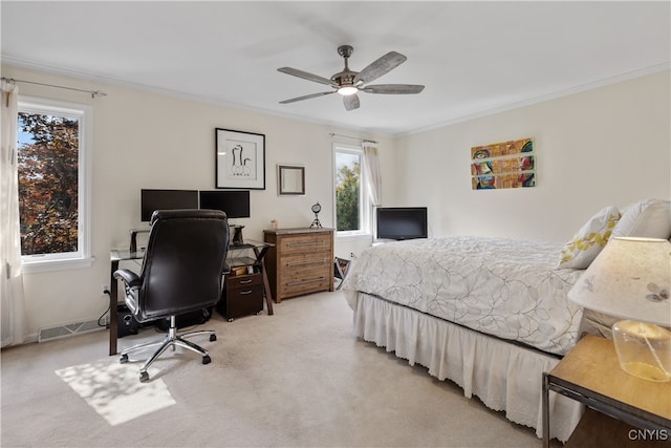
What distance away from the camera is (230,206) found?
373cm

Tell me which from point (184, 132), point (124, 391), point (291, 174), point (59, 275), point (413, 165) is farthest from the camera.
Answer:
point (413, 165)

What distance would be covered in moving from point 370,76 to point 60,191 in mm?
3114

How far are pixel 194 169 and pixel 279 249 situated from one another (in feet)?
4.52

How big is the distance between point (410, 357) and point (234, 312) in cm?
192

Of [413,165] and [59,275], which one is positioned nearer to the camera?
[59,275]

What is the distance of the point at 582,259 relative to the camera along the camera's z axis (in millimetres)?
1613

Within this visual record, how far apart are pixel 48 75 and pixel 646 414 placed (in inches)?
178

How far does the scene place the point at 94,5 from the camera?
200 centimetres

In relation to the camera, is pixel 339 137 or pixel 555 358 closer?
pixel 555 358

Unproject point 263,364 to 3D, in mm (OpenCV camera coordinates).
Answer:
(-547, 1070, 2357)

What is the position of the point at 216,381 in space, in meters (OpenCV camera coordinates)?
(-0.82, 1.08, 2.13)

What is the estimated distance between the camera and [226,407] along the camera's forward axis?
1854 mm

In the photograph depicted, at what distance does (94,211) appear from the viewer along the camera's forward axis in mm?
3072

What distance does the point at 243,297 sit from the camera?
11.0 feet

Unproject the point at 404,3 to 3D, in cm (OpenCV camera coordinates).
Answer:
(45, -143, 202)

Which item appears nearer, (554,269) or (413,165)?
(554,269)

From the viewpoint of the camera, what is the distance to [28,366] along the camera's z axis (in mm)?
2320

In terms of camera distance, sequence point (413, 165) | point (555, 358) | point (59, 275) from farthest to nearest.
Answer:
point (413, 165)
point (59, 275)
point (555, 358)

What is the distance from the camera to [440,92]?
3.63 meters

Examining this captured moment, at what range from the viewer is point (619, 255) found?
1064 mm

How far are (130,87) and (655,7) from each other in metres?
4.43

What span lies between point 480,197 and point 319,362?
3.35 metres
